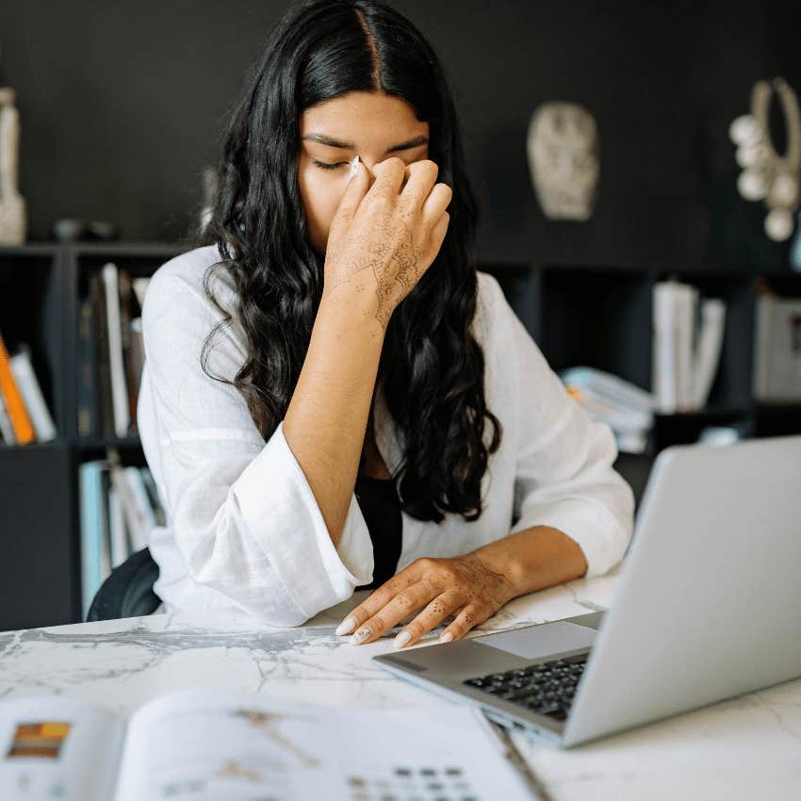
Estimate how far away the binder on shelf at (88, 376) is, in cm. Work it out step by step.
Endpoints: (89, 299), (89, 437)
Real size ≈ 30.4 cm
Size in the image = 437 - 299 = 138 px
Focal length ≈ 950 px
Depth = focal length × real size / size in the image = 950 × 30.4 / 138 = 209.3 cm
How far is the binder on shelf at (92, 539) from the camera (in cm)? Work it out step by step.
Endpoints: (82, 464), (86, 616)
Real size ≈ 33.8 cm
Size in the image = √((86 - 82)² + (616 - 464)²) = 152 px
Depth = focal length × real size / size in the image = 950 × 33.8 / 152 = 211.2 cm
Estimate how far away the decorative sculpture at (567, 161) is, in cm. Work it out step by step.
Endpoints: (562, 101), (561, 221)
Real size ≈ 32.9 cm
Size in the image = √((562 - 561)² + (221 - 101)²) = 120 px
Depth = focal length × real size / size in the image = 950 × 32.9 / 120 = 260.5 cm
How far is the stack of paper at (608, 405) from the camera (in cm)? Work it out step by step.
Endpoints: (570, 368), (643, 452)
Real size ≈ 30.2 cm
Size in the image = √((643 - 570)² + (452 - 368)²) = 111 px
Depth = focal length × real size / size in the image = 950 × 30.2 / 111 = 258.5 cm
